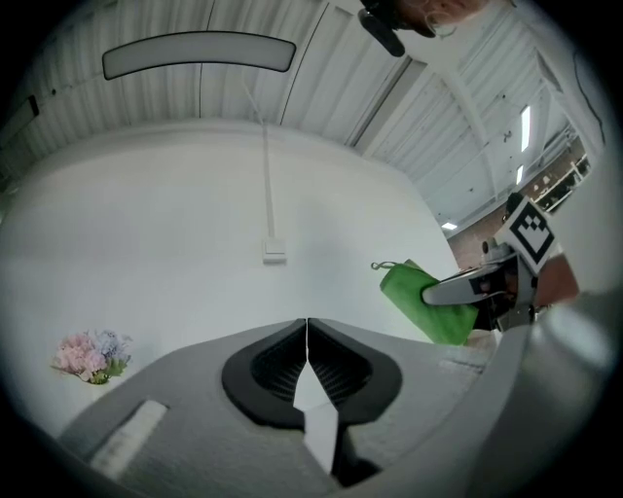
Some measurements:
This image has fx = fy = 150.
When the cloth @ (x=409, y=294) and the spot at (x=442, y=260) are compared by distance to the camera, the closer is the cloth @ (x=409, y=294).
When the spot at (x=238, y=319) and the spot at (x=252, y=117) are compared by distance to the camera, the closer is the spot at (x=238, y=319).
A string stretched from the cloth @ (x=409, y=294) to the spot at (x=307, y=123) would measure 158 centimeters.
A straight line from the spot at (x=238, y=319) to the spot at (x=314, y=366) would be 41 centimeters long.
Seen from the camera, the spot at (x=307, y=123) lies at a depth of 115 centimeters.
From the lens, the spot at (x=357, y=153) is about 141 centimeters away.
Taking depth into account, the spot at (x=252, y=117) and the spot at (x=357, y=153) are 112 centimeters apart.
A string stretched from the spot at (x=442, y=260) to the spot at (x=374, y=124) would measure 149 centimeters.
